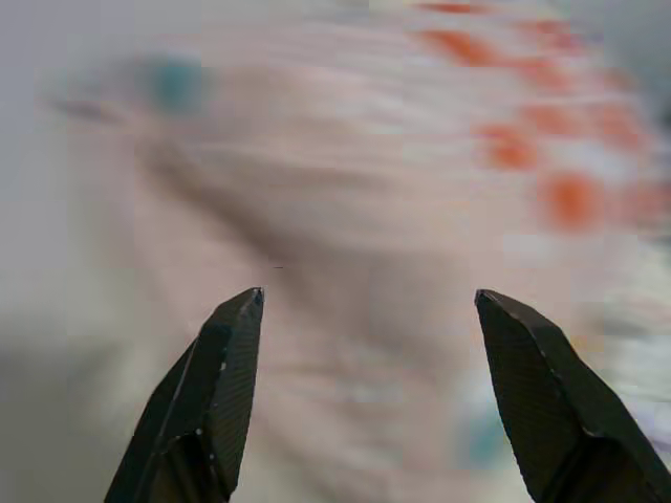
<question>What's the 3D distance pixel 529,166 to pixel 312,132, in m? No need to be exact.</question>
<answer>0.16</answer>
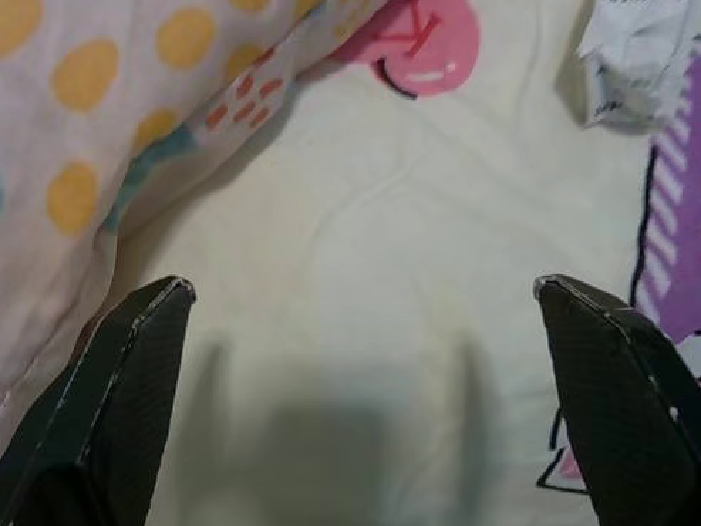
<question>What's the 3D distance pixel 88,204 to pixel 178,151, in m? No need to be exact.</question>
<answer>0.03</answer>
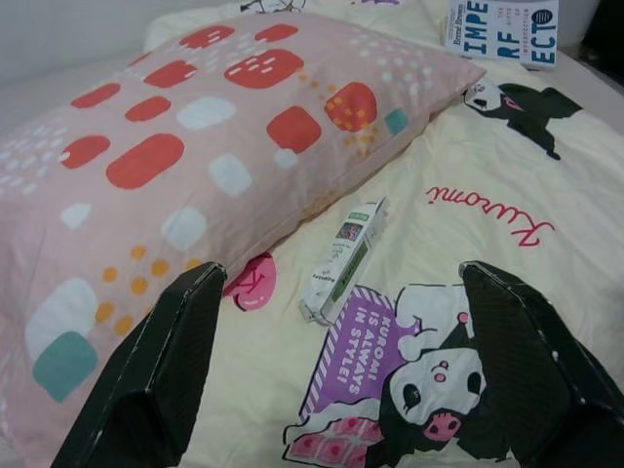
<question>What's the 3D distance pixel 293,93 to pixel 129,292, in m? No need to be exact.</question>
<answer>0.28</answer>
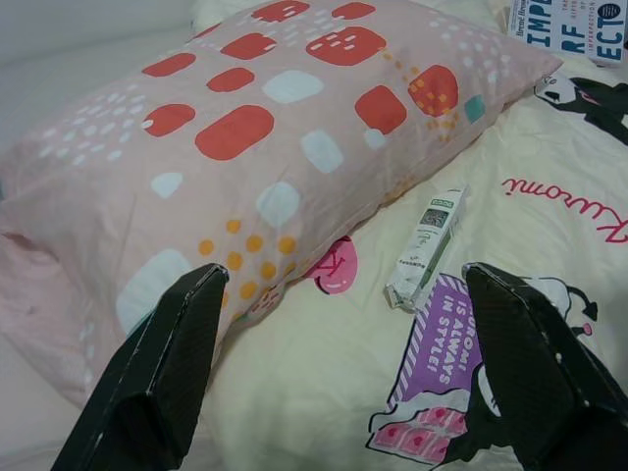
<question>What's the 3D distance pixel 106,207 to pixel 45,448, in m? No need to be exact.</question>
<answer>0.23</answer>
